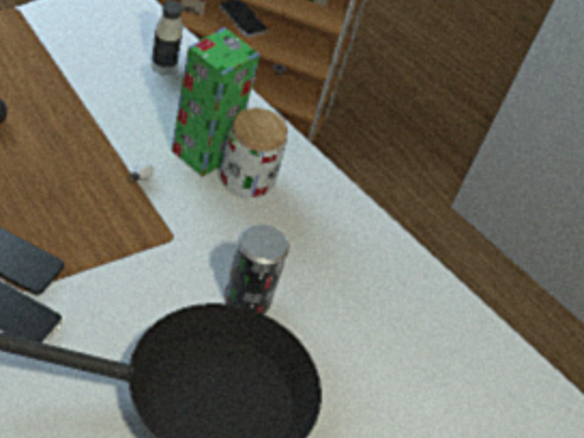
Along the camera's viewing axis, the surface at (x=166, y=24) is 1.56 m out.
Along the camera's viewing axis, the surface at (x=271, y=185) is 1.48 m out.
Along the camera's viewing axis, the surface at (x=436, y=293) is 1.44 m out.
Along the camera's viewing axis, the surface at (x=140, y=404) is 1.18 m out.
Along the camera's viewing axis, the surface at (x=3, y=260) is 1.30 m out.
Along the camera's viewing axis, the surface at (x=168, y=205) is 1.44 m out.
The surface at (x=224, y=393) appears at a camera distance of 1.24 m.
